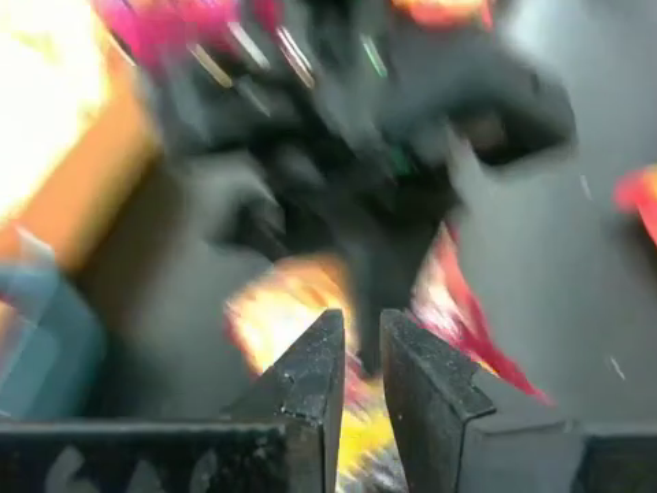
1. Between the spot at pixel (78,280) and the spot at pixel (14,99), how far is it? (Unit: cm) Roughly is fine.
Estimated: 17 cm.
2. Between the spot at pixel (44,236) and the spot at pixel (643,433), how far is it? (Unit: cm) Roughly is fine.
Estimated: 34 cm.
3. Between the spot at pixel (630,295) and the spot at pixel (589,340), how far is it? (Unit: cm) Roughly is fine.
Estimated: 4 cm.
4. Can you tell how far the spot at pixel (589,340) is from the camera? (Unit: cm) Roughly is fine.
The camera is 24 cm from the spot at pixel (589,340).
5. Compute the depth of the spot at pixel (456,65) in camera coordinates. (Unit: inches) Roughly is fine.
4 in.
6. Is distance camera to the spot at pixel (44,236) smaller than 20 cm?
Nope
